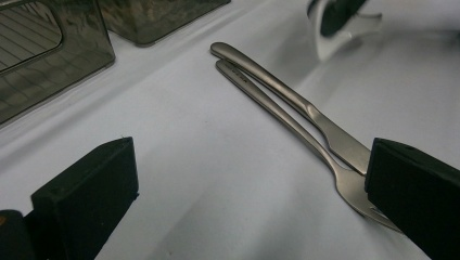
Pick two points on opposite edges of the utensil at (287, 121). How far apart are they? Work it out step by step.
Real span ≈ 16.6 cm
Edges: (226, 60), (397, 231)
Span in the image = √((397 - 226)² + (231 - 60)²) = 242 px
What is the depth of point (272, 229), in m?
0.120
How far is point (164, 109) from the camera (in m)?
0.167
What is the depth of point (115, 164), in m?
0.074
